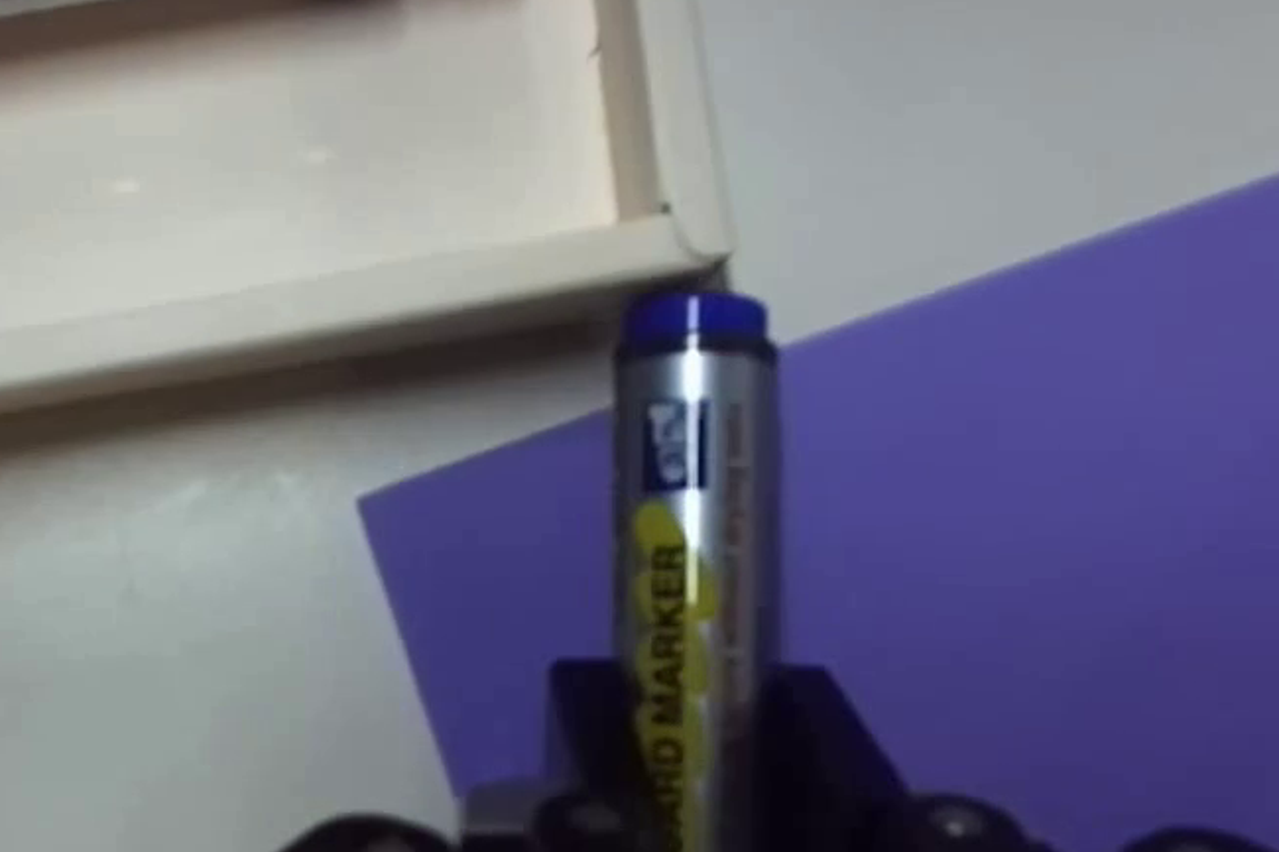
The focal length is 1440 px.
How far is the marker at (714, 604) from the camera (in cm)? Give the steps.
Real size ≈ 1.7 cm
Edges: (616, 604), (772, 604)
Size in pixels = 772 − 616 = 156 px
Depth = focal length × real size ÷ size in pixels = 1440 × 1.7 ÷ 156 = 15.7 cm
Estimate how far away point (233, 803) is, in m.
0.184
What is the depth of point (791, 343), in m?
0.184
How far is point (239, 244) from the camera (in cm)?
18.2
